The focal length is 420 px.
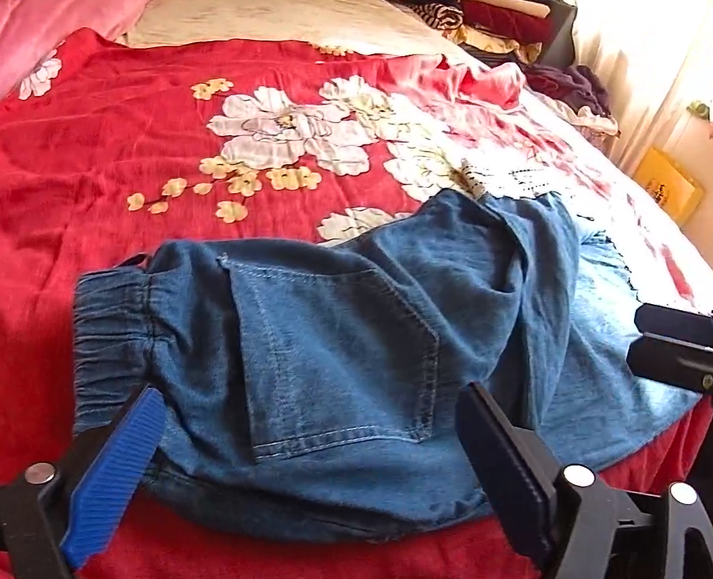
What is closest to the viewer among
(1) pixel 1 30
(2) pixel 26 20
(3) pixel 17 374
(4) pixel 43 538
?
(4) pixel 43 538

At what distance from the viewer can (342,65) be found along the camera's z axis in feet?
1.65

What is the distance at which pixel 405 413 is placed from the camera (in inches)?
8.43

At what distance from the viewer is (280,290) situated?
222mm

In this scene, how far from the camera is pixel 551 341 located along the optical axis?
253 millimetres

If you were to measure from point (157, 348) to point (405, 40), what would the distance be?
103.4 centimetres

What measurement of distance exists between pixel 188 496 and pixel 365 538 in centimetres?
7.7

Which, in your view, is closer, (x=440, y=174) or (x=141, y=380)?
(x=141, y=380)

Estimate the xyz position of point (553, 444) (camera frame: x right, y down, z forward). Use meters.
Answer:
(0.123, 0.094, 0.223)

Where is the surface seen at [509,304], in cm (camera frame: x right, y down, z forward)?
(9.6, 0.9, 25.0)

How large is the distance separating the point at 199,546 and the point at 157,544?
0.02 meters

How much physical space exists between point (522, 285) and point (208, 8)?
1032 millimetres

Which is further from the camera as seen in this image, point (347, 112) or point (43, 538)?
point (347, 112)

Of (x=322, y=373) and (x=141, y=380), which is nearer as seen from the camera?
(x=141, y=380)

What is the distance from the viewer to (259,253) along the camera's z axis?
0.23 metres

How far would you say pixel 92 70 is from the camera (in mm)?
436

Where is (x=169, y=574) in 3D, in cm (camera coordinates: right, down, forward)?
(-7.6, 12.5, 13.6)

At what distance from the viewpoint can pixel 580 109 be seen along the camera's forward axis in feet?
4.61

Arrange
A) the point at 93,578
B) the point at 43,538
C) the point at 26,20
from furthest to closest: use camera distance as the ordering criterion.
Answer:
1. the point at 26,20
2. the point at 93,578
3. the point at 43,538

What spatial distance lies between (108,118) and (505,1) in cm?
190.0

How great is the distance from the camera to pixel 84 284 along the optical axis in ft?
0.52

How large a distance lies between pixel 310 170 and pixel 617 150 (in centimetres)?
175.6

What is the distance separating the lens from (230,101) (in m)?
0.38
